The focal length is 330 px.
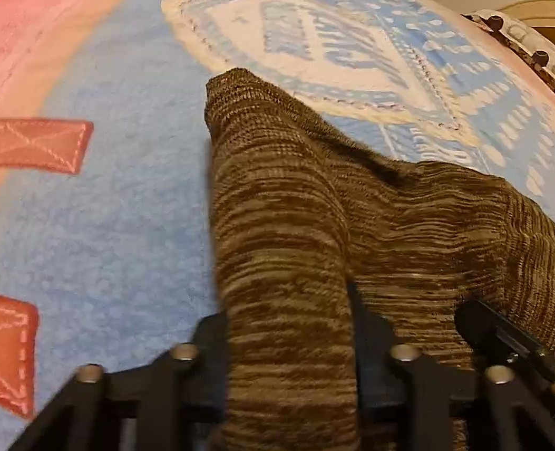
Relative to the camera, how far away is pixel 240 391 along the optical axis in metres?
0.072

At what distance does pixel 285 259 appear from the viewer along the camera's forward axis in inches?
3.60

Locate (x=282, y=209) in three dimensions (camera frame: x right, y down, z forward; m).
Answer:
(0.001, -0.005, 0.097)

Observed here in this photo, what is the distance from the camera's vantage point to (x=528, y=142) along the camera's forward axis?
33.9 cm

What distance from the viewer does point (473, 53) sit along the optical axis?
21.50 inches

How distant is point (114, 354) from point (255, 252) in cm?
7.5

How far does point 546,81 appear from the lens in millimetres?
782

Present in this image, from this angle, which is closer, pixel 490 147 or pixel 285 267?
pixel 285 267

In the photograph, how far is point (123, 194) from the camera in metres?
0.151

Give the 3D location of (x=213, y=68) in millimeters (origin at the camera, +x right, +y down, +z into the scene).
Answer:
(-52, -122, 231)

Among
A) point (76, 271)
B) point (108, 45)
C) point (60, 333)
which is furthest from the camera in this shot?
point (108, 45)

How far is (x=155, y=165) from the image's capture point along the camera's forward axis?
0.543 ft

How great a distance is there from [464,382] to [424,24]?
29.13 inches

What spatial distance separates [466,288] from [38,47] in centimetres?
35.6

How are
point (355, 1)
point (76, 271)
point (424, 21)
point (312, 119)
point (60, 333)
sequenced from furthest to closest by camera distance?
point (424, 21) > point (355, 1) > point (312, 119) > point (76, 271) > point (60, 333)

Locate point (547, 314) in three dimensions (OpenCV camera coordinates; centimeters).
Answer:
(12.4, 4.4, 10.8)

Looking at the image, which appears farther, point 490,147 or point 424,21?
point 424,21

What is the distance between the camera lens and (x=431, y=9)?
0.767 meters

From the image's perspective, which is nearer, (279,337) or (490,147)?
(279,337)

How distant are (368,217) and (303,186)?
5.5cm

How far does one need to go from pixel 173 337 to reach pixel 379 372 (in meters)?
0.082

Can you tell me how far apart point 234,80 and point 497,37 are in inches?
56.35

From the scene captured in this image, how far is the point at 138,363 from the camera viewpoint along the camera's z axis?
11.0 centimetres
